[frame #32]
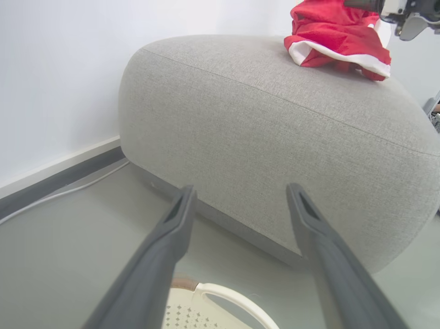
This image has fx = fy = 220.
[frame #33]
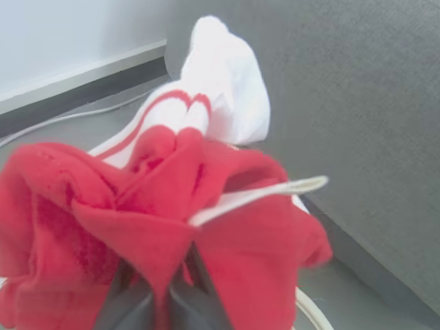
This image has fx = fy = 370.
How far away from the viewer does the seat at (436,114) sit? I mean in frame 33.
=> about 326 millimeters
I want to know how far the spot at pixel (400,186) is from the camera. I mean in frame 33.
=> about 362 millimeters
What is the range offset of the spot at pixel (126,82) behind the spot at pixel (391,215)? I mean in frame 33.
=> about 313 millimeters
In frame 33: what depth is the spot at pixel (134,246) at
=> about 81 millimeters
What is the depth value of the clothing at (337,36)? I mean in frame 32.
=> about 326 millimeters
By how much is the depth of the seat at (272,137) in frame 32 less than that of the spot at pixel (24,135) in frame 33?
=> 260 millimeters
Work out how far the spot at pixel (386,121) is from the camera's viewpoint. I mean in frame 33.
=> about 354 millimeters
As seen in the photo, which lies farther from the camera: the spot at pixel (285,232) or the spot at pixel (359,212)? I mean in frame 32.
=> the spot at pixel (285,232)
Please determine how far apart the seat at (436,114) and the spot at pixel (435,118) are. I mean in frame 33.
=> about 4 millimeters
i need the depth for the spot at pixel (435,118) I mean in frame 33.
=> about 327 millimeters
